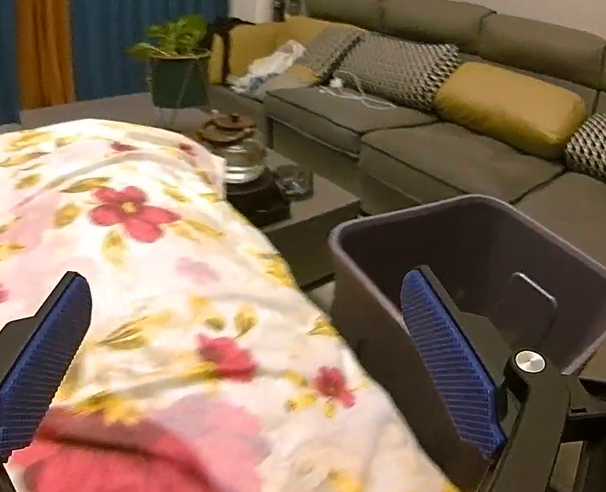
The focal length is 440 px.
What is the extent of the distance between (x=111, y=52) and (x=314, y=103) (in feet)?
5.626

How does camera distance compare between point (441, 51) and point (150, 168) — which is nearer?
point (150, 168)

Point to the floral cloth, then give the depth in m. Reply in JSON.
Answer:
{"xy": [126, 263], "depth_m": 0.248}

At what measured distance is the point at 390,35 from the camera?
2.194 meters

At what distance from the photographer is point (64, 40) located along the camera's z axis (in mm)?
2301

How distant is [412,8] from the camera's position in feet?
6.611

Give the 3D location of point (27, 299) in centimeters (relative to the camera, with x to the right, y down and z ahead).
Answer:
(-14.9, 3.7, 20.1)

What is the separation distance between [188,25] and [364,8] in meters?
1.516

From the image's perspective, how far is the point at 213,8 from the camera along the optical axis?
9.345 ft

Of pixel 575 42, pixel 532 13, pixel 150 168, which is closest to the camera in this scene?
pixel 150 168

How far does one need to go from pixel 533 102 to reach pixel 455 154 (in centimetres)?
43.3

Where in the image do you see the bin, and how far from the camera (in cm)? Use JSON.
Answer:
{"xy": [479, 277], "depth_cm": 47.4}

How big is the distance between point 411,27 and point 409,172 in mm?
1117

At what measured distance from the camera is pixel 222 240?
33.5 centimetres

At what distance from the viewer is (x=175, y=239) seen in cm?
28.8

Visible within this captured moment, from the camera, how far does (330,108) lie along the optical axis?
177.3cm

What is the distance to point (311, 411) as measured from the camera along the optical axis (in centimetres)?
20.5

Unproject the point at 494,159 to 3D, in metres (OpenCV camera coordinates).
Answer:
(0.688, -0.278, 1.405)

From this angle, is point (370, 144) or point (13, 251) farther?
point (370, 144)
